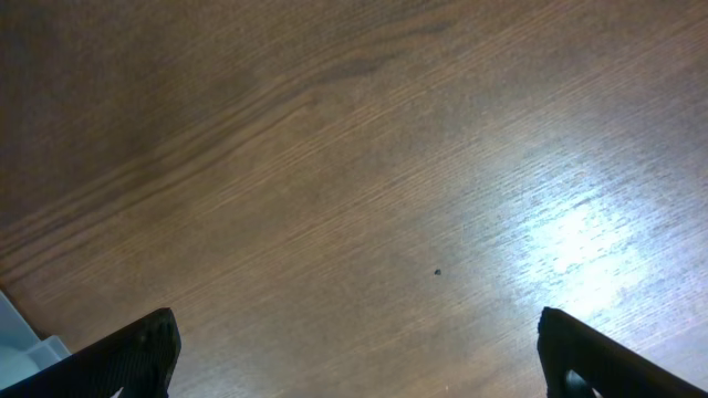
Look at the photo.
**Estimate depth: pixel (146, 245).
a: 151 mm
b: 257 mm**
b

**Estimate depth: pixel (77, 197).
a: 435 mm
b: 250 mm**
b

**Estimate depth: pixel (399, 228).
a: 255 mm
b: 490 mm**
a

